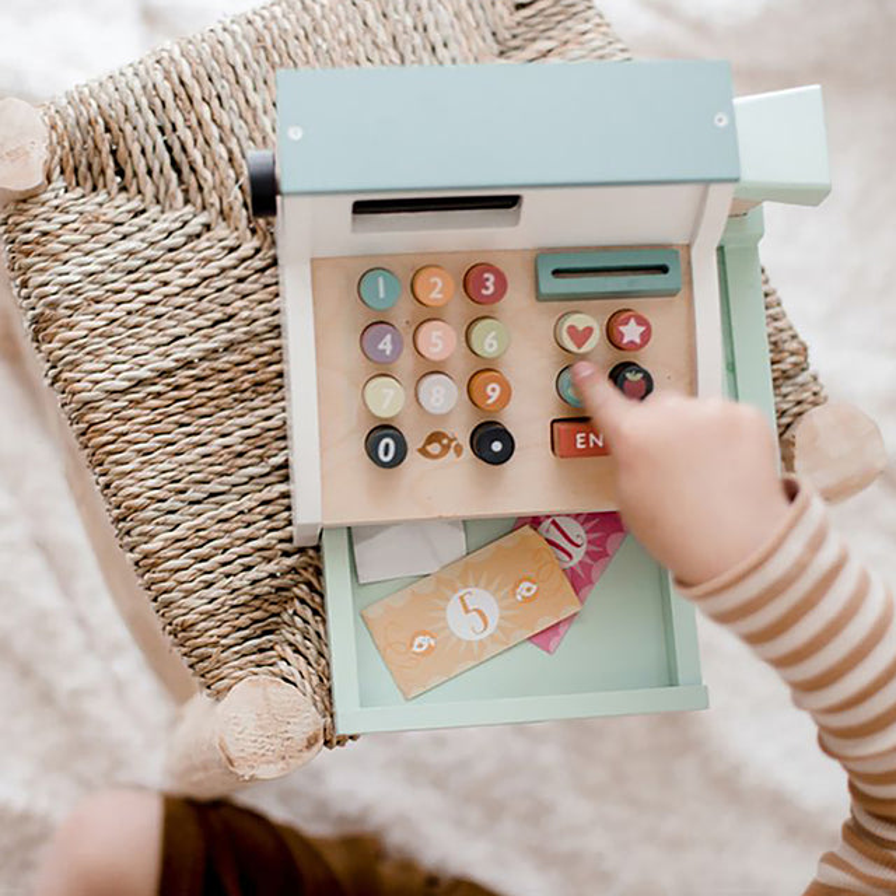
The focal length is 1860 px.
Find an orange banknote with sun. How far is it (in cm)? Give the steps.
Pixel: (471, 611)
Edge pixels: (381, 653), (557, 566)
Span in the image = sqrt((557 - 381)^2 + (653 - 566)^2) = 196 px
Actual span: about 8.5 cm
Distance from the camera = focal length * actual span / span in the image = 1860 * 8.5 / 196 = 80.7 cm
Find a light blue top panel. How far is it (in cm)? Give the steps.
Pixel: (504, 125)
Edge pixels: (277, 129), (731, 121)
Span in the image = sqrt((731 - 277)^2 + (129 - 121)^2) = 454 px
Actual span: about 17.5 cm
Distance from the camera = focal length * actual span / span in the image = 1860 * 17.5 / 454 = 71.7 cm
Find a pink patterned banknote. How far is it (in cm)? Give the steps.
Pixel: (576, 556)
Edge pixels: (549, 653), (588, 514)
Span in the image = sqrt((588 - 549)^2 + (653 - 514)^2) = 144 px
Actual span: about 6.3 cm
Distance from the camera = focal length * actual span / span in the image = 1860 * 6.3 / 144 = 81.4 cm
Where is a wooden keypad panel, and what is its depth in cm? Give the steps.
Pixel: (475, 384)
Edge pixels: (321, 406), (693, 353)
Span in the image = sqrt((693 - 321)^2 + (406 - 353)^2) = 376 px
Actual span: about 15.6 cm
Distance from the camera = focal length * actual span / span in the image = 1860 * 15.6 / 376 = 77.2 cm
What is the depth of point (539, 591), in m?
0.811
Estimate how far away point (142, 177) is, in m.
0.818
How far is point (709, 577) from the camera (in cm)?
72.1
